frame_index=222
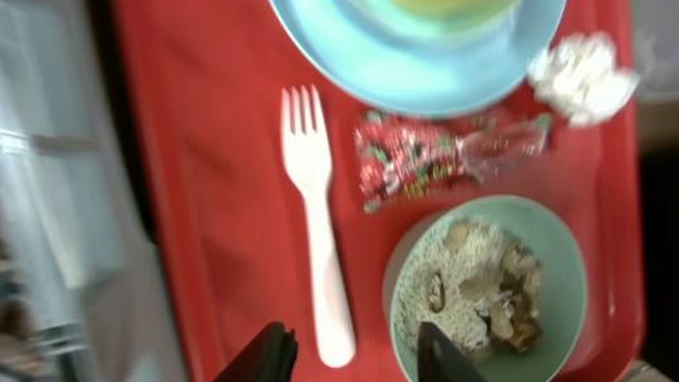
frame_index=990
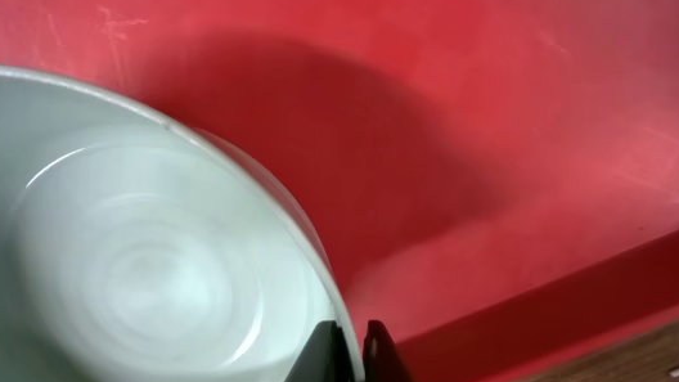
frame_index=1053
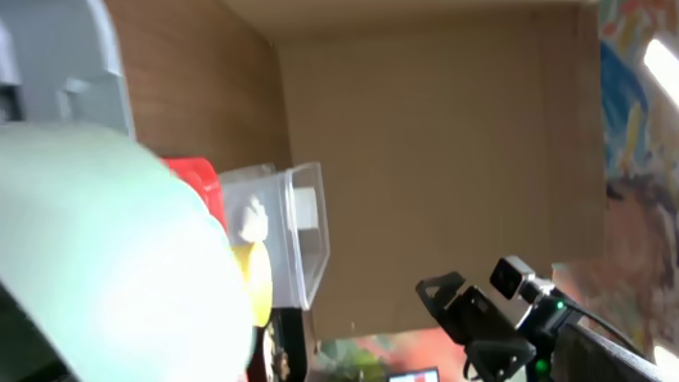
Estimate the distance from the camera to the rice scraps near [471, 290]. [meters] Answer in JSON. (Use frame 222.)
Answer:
{"value_m": 0.245}
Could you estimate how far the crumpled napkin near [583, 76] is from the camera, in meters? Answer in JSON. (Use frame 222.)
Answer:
{"value_m": 0.230}
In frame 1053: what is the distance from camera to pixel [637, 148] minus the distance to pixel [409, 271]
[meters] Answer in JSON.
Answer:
{"value_m": 1.222}
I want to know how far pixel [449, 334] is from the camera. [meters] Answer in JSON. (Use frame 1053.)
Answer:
{"value_m": 0.508}
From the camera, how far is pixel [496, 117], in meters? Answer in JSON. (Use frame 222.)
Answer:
{"value_m": 0.253}
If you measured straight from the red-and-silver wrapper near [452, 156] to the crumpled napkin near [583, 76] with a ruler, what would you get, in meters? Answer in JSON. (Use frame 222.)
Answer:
{"value_m": 0.085}
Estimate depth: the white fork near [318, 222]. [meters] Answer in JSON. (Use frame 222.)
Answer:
{"value_m": 0.234}
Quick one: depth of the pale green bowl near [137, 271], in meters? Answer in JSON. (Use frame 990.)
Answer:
{"value_m": 0.114}
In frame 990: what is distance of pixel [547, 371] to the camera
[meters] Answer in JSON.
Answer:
{"value_m": 0.128}
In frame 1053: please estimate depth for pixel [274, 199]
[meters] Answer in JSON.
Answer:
{"value_m": 0.511}
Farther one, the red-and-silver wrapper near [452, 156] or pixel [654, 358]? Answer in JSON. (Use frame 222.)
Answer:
{"value": "pixel [654, 358]"}
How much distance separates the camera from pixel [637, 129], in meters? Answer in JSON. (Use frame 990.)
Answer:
{"value_m": 0.106}
